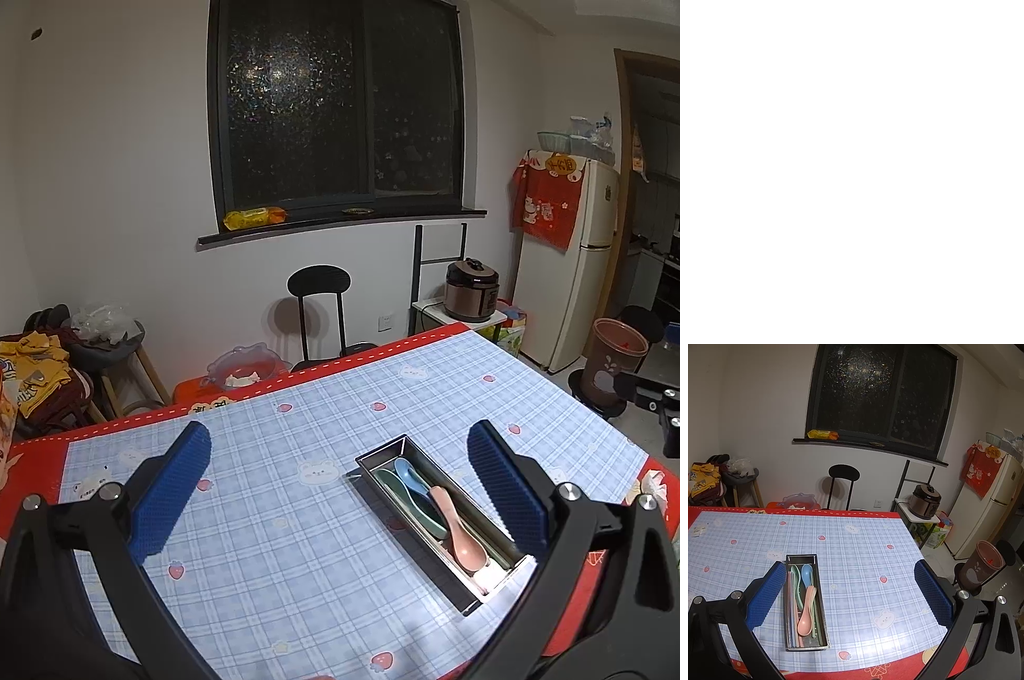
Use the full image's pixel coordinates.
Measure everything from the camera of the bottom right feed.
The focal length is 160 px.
**Need the farther of the green spoon at pixel (797, 574) and the pink spoon at pixel (806, 616) from the camera.**
The green spoon is further.

**Need the farther of the rice cooker at pixel (925, 502) and the blue checked tablecloth at pixel (855, 551) from the camera.**
The rice cooker is further.

**Need the farther of the spot at (817, 429) and the spot at (919, 447) from the camera.**
The spot at (919, 447) is further.

**Need the farther of the spot at (822, 401) and the spot at (956, 621) from the camera.**
The spot at (822, 401) is further.

